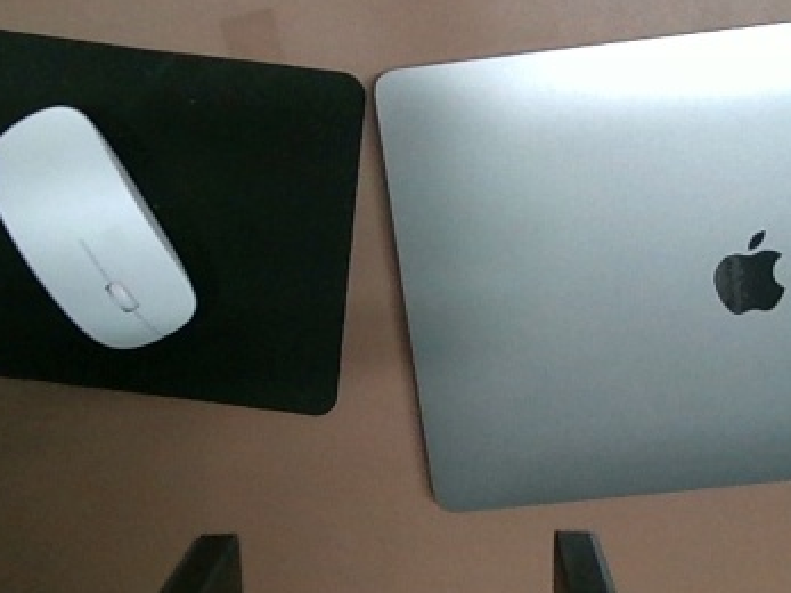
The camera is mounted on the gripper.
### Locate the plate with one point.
I can't spot any plate.

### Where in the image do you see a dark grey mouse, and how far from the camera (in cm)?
I can't find the dark grey mouse in this picture.

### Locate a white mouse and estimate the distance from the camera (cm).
(90, 226), 37.3cm

